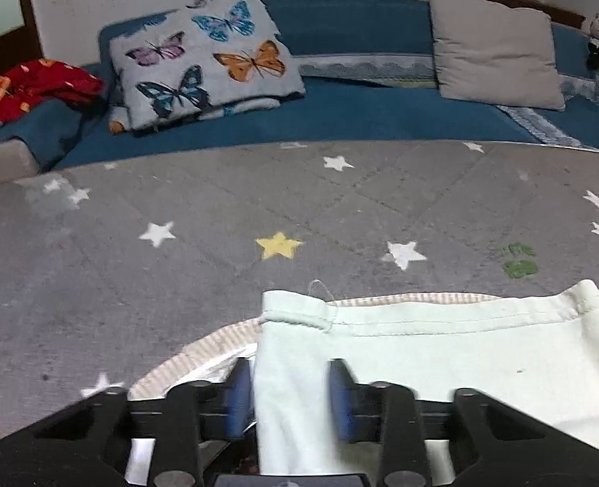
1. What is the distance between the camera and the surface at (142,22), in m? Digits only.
1.33
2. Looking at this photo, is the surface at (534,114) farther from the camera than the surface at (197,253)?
yes
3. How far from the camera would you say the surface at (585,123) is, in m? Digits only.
1.28
